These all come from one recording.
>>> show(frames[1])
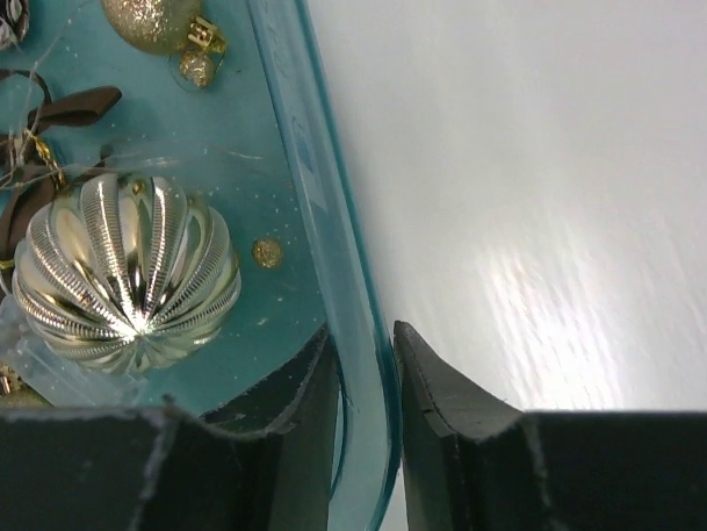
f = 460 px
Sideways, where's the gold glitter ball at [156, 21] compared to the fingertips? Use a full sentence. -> The off-center distance of the gold glitter ball at [156, 21] from the gripper centerline is 3.4 inches to the left.
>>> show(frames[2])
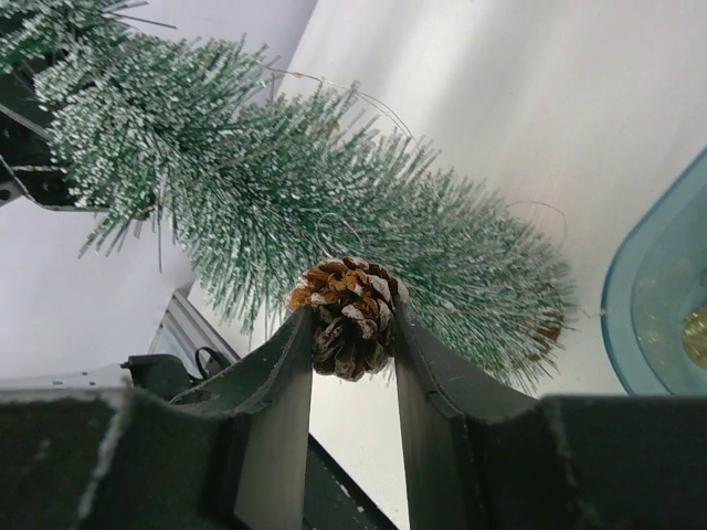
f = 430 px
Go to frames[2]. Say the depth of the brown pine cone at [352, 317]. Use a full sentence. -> The depth of the brown pine cone at [352, 317] is 5.4 inches.
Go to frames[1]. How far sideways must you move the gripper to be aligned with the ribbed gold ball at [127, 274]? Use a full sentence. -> Compared with the fingertips, the ribbed gold ball at [127, 274] sits off to the side by 3.2 inches to the left.
